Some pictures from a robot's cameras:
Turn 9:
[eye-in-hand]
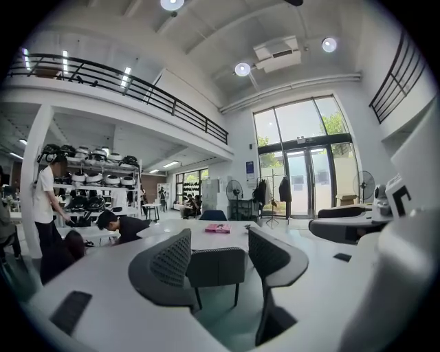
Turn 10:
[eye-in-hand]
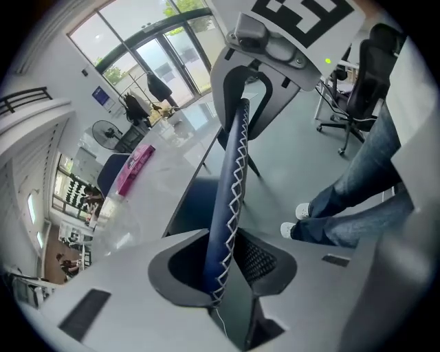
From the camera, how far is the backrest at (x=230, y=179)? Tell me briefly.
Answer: The backrest at (x=230, y=179) sits 9 centimetres from the camera.
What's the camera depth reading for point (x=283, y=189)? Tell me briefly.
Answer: In this image, the depth of point (x=283, y=189) is roughly 85 centimetres.
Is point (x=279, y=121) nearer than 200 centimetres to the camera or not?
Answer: yes
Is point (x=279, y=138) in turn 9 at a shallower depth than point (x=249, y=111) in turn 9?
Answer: yes
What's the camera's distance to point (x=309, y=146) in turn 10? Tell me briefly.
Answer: The distance between the lens and point (x=309, y=146) in turn 10 is 91 centimetres.
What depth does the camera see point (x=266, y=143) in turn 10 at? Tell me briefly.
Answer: Point (x=266, y=143) in turn 10 sits 114 centimetres from the camera.
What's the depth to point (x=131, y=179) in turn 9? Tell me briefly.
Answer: From where the picture was taken, point (x=131, y=179) in turn 9 is about 171 centimetres away.
